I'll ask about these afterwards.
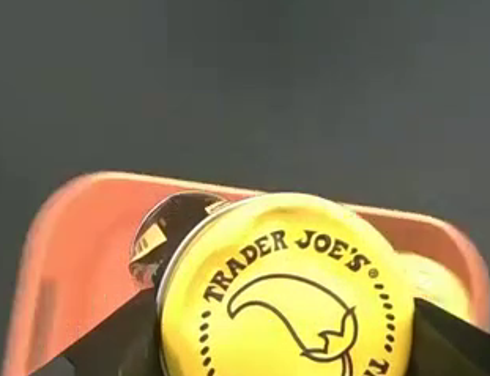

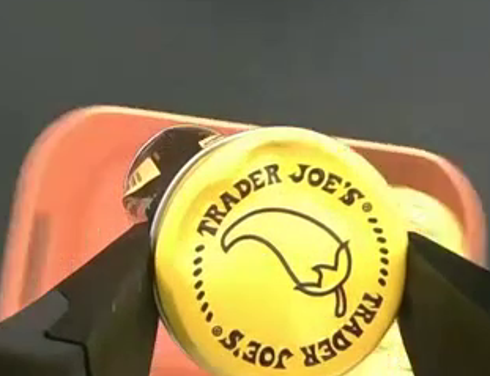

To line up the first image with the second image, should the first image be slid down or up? Up
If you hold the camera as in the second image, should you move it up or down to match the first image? Up
